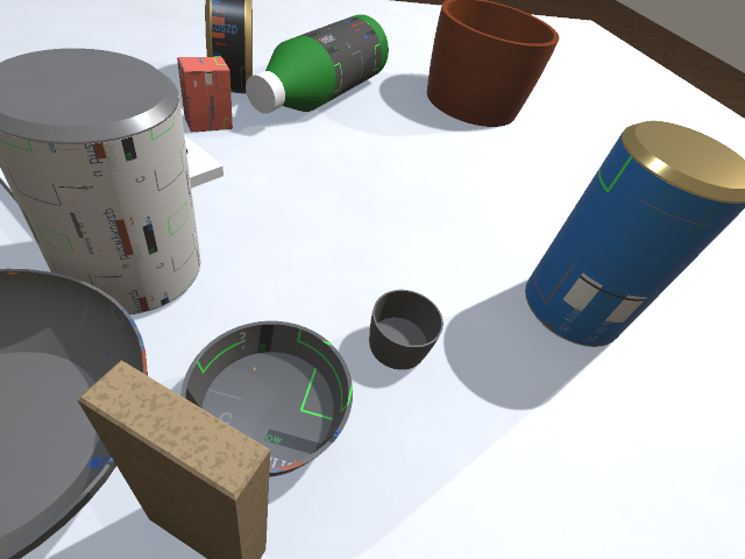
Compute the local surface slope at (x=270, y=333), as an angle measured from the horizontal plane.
75°

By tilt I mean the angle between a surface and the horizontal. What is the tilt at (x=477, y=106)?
82°

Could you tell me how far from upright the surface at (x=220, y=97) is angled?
0°

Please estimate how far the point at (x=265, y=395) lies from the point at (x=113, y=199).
110 mm

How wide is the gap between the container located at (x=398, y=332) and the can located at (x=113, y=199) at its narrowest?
103 mm

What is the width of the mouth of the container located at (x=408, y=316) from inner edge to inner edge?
37 mm

